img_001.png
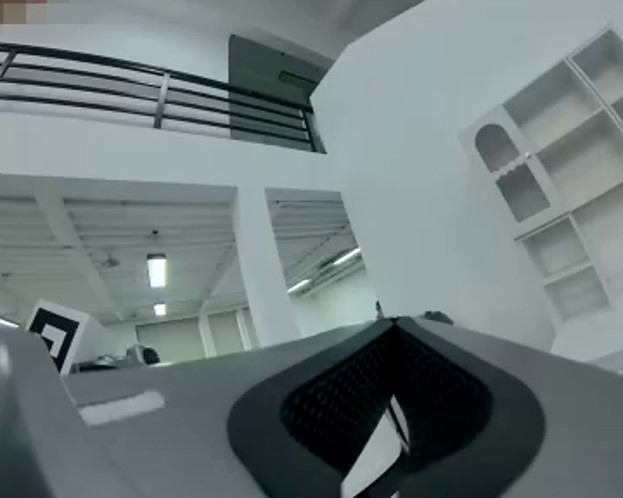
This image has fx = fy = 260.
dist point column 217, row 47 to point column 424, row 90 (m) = 2.90
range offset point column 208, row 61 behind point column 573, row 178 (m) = 1.95
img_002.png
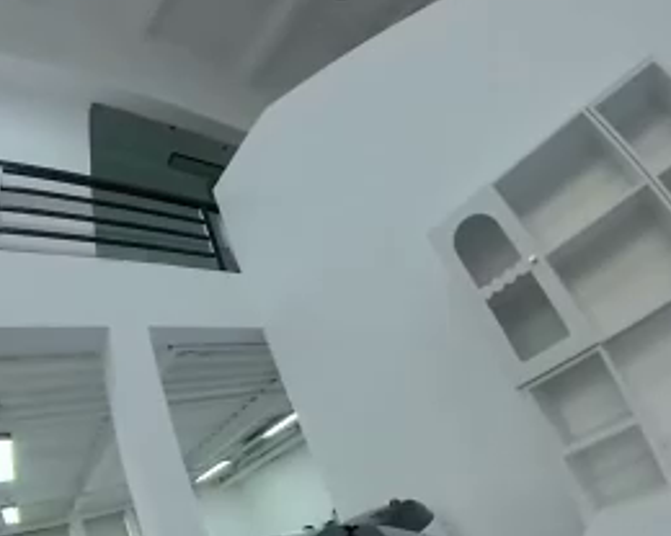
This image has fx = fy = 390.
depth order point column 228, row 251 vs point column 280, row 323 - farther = point column 228, row 251
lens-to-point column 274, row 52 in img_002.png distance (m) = 4.28
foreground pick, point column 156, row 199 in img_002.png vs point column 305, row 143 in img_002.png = point column 305, row 143 in img_002.png
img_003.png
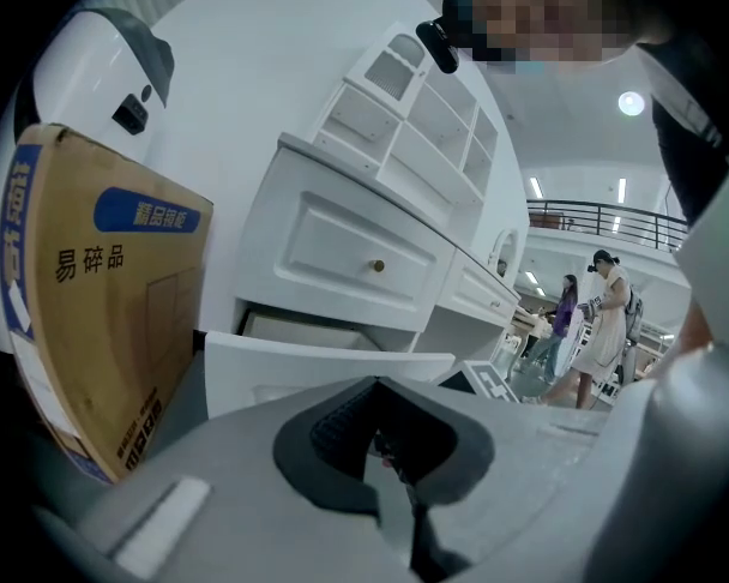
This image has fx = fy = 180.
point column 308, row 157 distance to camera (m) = 0.20
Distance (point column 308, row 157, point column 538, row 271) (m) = 6.30
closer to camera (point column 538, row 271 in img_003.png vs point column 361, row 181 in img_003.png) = point column 361, row 181 in img_003.png
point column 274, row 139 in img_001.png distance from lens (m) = 2.53
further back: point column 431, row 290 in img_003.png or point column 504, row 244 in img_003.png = point column 504, row 244 in img_003.png
